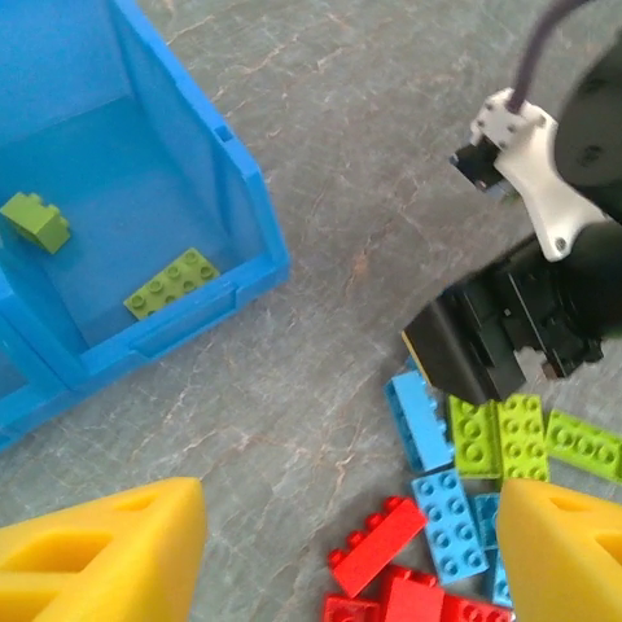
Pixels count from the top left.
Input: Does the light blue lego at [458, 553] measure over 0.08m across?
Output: no
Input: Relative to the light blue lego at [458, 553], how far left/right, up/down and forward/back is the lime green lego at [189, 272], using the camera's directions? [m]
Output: 0.183m left, 0.180m up, 0.049m forward
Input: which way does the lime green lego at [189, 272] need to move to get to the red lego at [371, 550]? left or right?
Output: right
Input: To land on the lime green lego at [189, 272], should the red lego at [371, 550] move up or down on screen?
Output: up
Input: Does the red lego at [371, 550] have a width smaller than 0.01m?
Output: no
